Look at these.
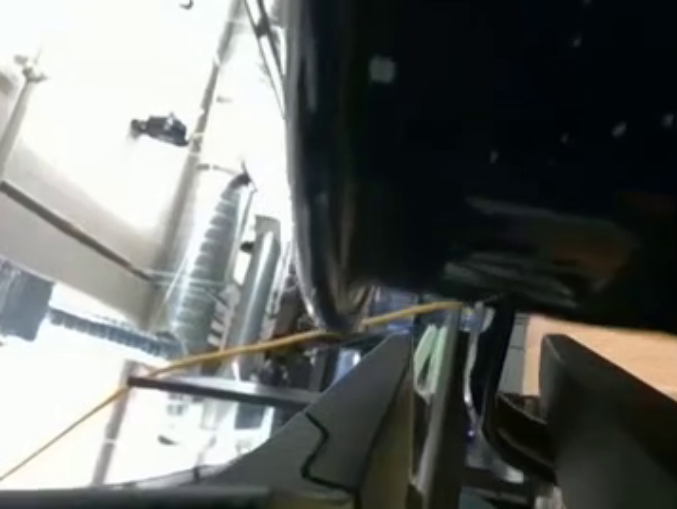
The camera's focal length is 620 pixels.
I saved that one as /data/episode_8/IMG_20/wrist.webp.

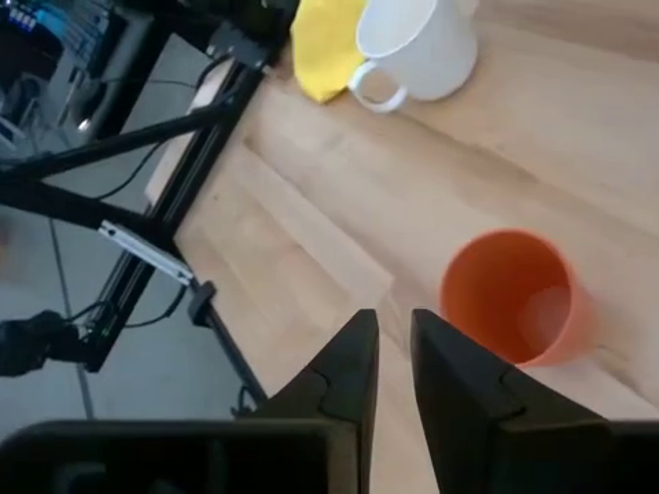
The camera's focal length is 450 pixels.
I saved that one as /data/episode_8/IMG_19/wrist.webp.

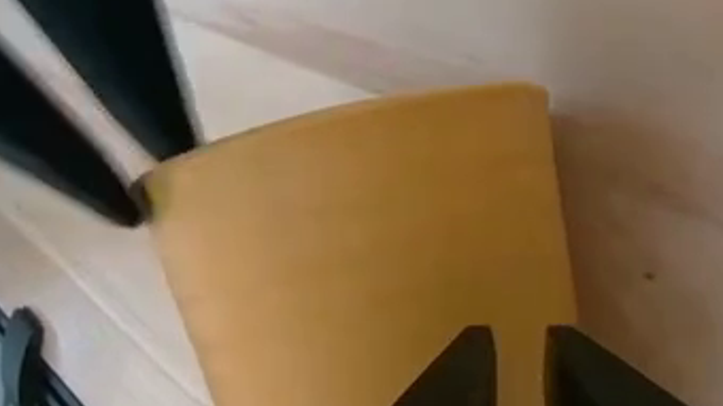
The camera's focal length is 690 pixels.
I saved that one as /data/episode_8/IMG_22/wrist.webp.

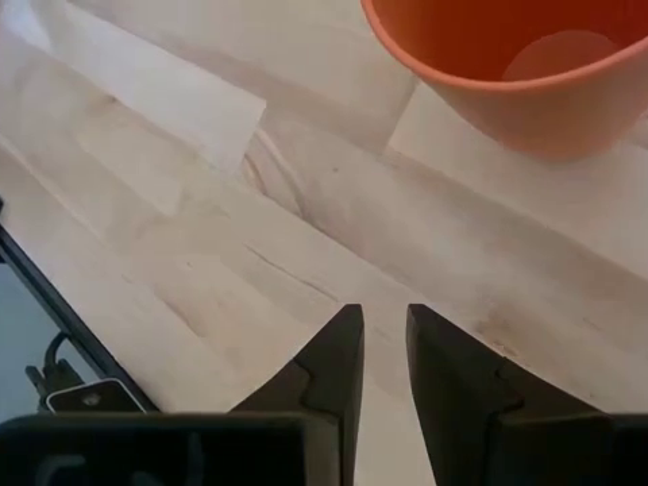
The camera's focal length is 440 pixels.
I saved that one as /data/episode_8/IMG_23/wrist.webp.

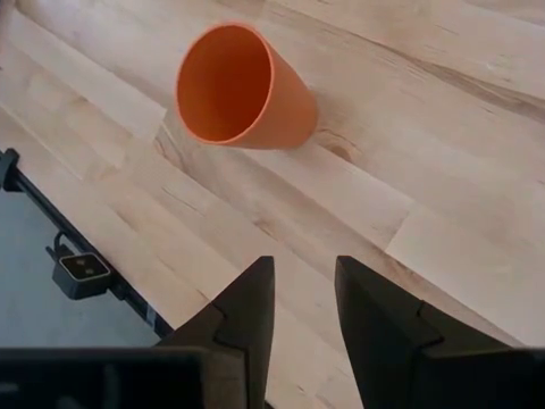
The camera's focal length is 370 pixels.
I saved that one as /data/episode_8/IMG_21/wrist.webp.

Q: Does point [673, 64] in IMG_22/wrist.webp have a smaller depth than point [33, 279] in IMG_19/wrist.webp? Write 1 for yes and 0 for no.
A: 1
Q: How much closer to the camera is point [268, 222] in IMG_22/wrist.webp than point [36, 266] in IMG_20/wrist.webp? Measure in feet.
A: 9.9 feet
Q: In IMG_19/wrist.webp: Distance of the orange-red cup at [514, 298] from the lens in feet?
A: 1.0 feet
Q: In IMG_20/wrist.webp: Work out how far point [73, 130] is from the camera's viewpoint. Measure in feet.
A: 10.3 feet
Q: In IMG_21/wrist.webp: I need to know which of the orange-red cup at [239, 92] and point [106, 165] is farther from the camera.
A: point [106, 165]
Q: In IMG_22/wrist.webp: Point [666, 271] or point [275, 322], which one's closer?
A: point [275, 322]
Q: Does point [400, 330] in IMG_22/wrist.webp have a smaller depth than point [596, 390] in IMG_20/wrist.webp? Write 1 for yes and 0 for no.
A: 0
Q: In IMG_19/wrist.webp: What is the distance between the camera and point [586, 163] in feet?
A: 1.1 feet
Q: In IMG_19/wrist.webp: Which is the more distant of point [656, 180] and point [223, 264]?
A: point [223, 264]
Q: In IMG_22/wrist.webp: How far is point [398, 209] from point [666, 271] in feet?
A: 0.2 feet
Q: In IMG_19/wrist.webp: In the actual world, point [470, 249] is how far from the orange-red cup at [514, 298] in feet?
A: 0.3 feet
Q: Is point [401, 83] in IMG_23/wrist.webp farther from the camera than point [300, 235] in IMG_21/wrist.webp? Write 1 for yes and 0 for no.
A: 0
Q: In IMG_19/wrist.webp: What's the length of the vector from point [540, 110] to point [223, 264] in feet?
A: 1.4 feet
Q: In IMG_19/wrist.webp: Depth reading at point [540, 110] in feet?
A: 1.2 feet
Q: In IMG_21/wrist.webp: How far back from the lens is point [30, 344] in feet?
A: 6.4 feet
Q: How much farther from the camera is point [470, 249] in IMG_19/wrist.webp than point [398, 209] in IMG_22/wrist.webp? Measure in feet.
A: 0.5 feet
